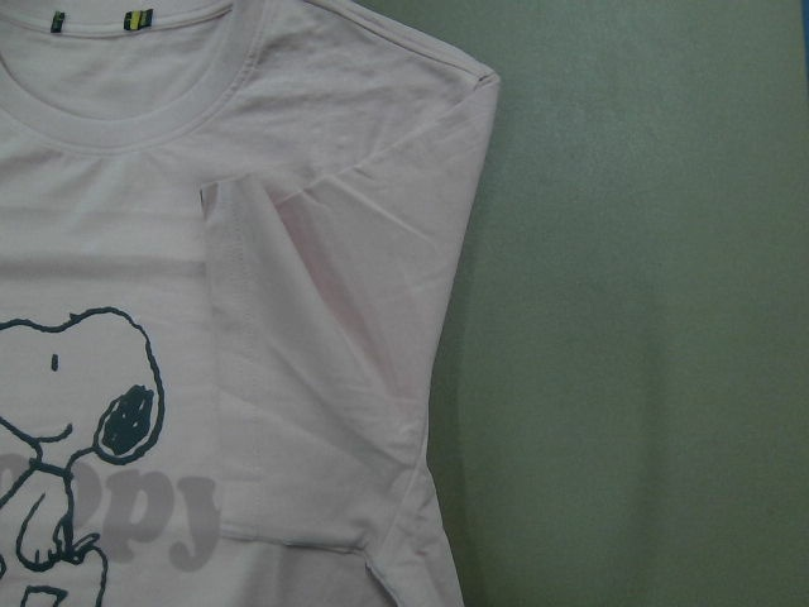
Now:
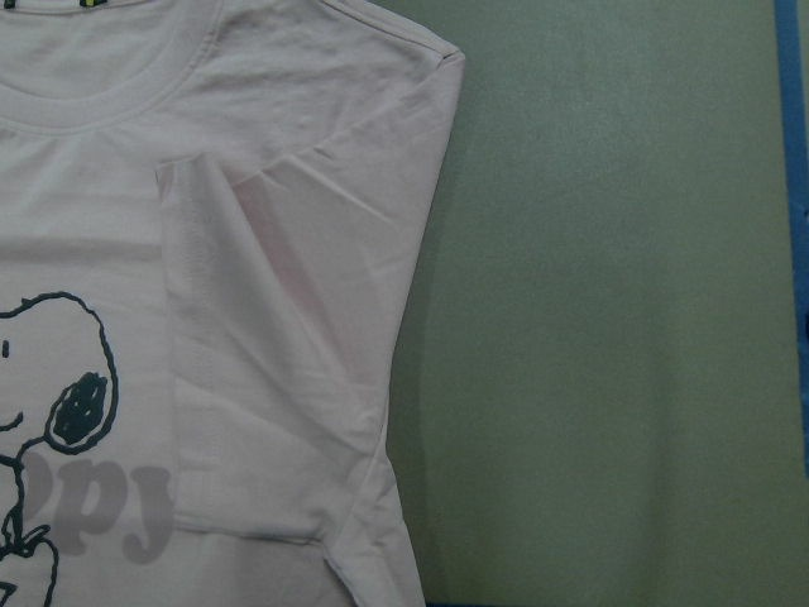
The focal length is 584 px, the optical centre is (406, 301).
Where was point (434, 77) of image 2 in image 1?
[470, 99]
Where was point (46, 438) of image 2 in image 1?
[94, 448]
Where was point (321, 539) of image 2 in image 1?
[364, 548]
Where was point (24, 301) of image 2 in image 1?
[72, 316]
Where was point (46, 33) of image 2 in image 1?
[91, 56]
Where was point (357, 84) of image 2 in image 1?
[394, 105]
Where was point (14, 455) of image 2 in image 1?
[64, 466]
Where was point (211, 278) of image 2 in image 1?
[254, 294]
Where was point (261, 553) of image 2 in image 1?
[305, 561]
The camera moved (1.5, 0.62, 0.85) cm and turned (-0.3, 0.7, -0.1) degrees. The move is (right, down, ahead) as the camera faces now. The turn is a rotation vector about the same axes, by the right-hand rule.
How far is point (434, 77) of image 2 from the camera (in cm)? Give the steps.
In image 1: (470, 99)
Lens distortion: small
Without the rotation = (470, 99) rotated by (0.3, -0.7, 0.1) degrees = (463, 96)
Disparity in x = 463 - 434 = 29 px
Pixels from centre = 463 - 406 = 57 px
Depth = (focal length * move right - pixels from centre * move ahead) / disparity = (584 * 1.5 - 57 * 0.85) / 29 = (876 - 48.45) / 29 = 827.55 / 29 = 28.5 cm
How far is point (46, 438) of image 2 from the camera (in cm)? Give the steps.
In image 1: (94, 448)
Lens distortion: small
Without the rotation = (94, 448) rotated by (0.3, -0.7, 0.1) degrees = (85, 445)
Disparity in x = 85 - 46 = 39 px
Pixels from centre = 85 - 406 = -321 px
Depth = (focal length * move right - pixels from centre * move ahead) / disparity = (584 * 1.5 - (-321) * 0.85) / 39 = (876 - (-272.85)) / 39 = 1148.85 / 39 = 29.5 cm
